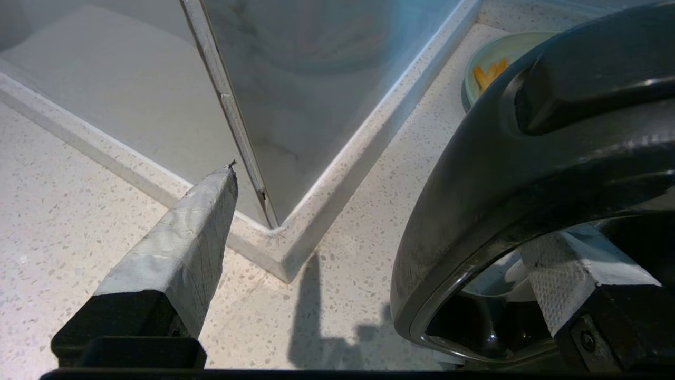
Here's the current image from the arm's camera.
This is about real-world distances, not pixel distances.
The vector from point column 391, row 338 to point column 341, row 266 has a length of 64 millimeters.
The vector from point column 604, row 333 to point column 358, row 271 has a length of 195 millimeters.
The vector from point column 40, row 177 to point column 347, row 67 has a length of 313 millimeters.
Given point column 604, row 333 and point column 470, row 340, the farther one from the lens is point column 470, row 340.
From the look of it, point column 341, row 266 is 269 millimeters from the camera.
Between point column 358, row 271 and point column 40, row 177, the one more in the foreground is point column 358, row 271.
The camera is separated from point column 391, row 338 by 238 millimeters.
The distance from the camera to point column 347, row 67 is 225 millimeters.
